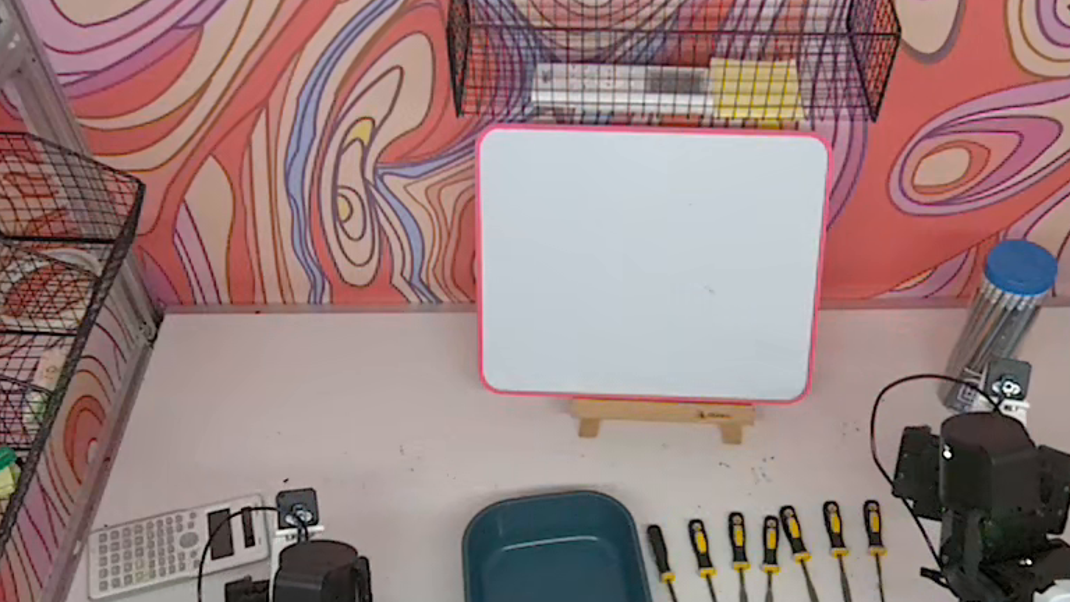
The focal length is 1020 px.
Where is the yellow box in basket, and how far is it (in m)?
(744, 92), 0.834 m
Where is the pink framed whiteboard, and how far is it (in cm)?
(615, 262), 102.6 cm
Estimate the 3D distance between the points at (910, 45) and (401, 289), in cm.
63.0
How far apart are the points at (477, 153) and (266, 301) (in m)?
0.407
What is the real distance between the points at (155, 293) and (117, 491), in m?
0.263
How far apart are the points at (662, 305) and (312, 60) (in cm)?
42.7
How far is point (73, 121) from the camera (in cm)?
104.5
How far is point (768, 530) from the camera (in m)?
1.018
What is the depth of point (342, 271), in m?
1.222
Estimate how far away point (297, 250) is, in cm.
119.7
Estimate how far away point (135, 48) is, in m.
1.002
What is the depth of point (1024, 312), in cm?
99.7
